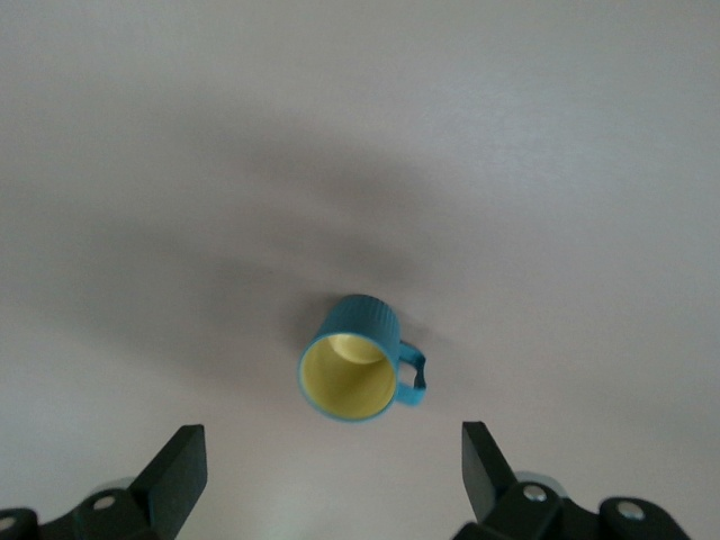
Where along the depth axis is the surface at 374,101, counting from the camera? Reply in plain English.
It's about 375 mm away.

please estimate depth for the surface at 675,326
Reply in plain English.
Depth: 391 mm.

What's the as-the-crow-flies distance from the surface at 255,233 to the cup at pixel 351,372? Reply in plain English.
That's roughly 164 mm.

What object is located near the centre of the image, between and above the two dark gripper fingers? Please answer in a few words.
A blue mug with a yellow interior

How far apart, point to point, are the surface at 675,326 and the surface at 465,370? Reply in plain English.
Roughly 192 mm in a straight line.

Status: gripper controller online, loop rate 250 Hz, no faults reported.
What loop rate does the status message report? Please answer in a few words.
250 Hz

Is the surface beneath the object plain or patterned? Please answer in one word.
Plain

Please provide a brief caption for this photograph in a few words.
Robot gripper approaching a blue mug

